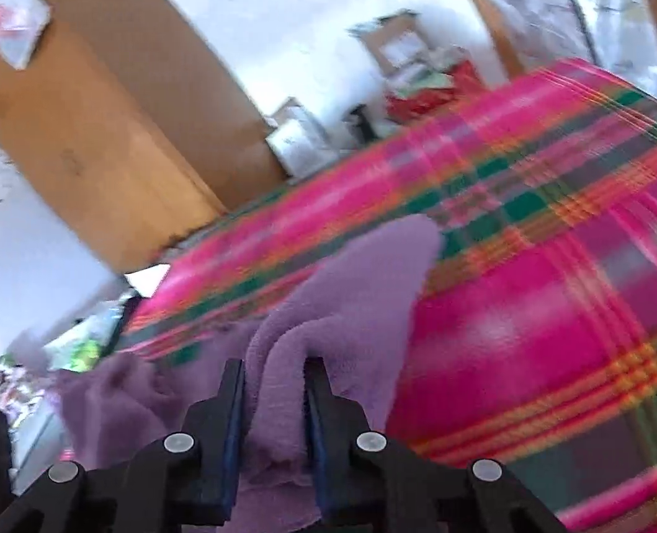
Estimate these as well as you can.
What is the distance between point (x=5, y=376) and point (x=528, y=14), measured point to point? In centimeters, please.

242.2 cm.

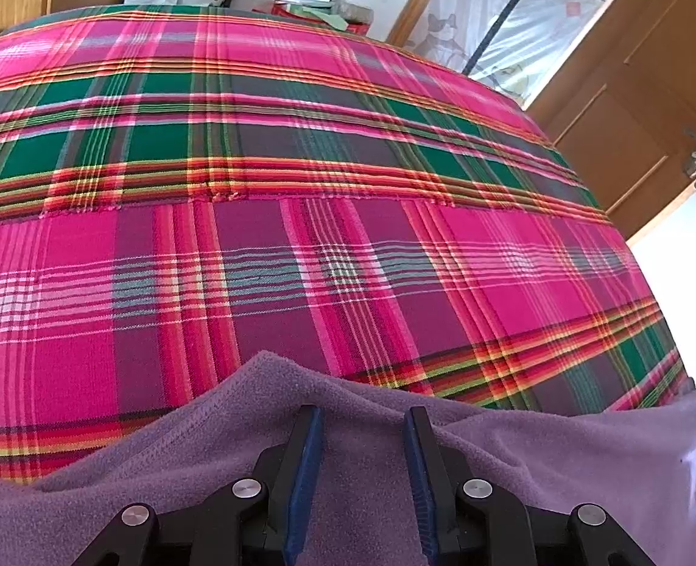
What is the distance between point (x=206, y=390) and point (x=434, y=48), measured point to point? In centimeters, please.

172.2 cm.

